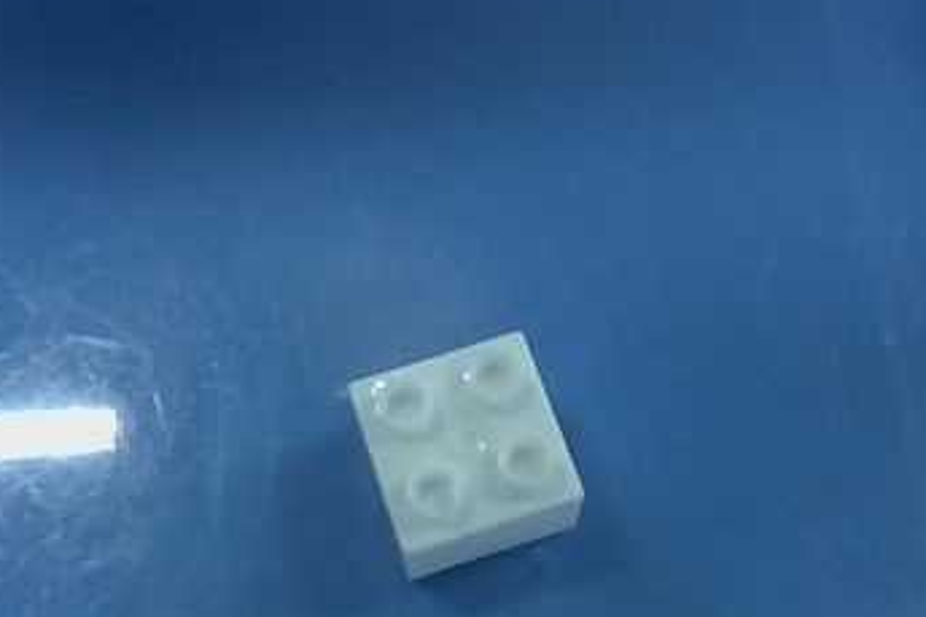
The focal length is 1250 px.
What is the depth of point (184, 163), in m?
0.253
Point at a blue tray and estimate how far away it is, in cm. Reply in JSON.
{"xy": [841, 149], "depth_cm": 25.4}
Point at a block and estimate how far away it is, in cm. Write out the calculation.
Location: (464, 435)
Edge pixels: (440, 357), (500, 550)
Span in the image = sqrt((500 - 440)^2 + (550 - 357)^2) = 202 px
Real span ≈ 3.5 cm
Depth = focal length * real span / span in the image = 1250 * 3.5 / 202 = 21.7 cm
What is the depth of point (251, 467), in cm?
23.2
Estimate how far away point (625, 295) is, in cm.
24.4
